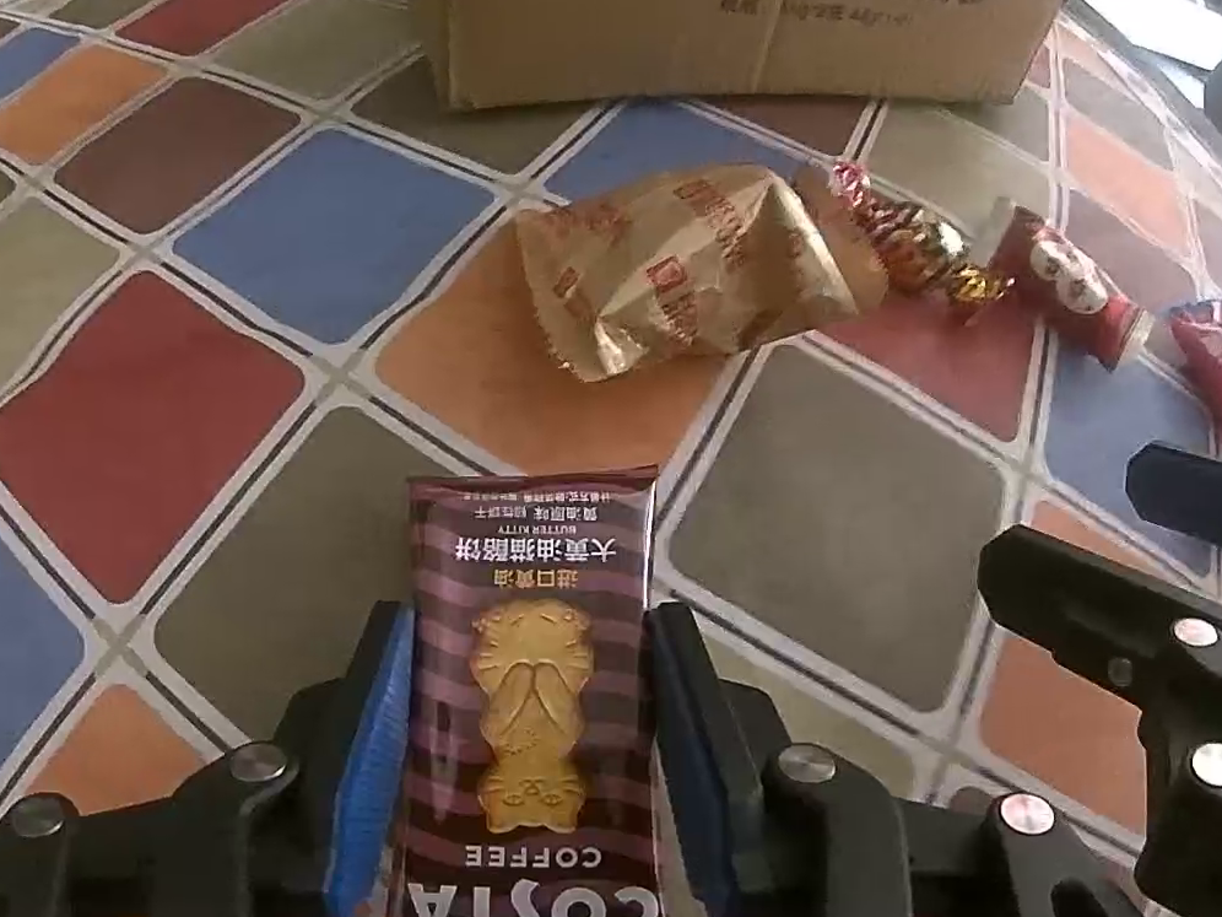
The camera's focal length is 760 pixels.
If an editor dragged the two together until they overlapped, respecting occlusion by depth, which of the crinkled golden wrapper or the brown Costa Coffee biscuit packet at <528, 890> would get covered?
the crinkled golden wrapper
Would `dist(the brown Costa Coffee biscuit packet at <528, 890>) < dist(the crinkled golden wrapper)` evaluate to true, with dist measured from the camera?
yes
